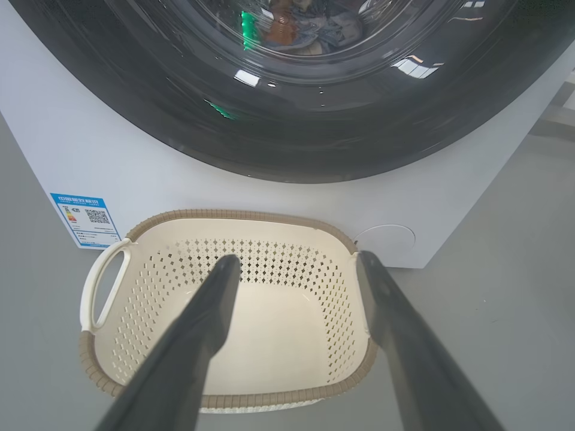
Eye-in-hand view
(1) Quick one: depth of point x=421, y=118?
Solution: 25.9 cm
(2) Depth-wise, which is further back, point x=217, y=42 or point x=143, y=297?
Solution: point x=143, y=297
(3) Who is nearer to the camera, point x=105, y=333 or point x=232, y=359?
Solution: point x=105, y=333
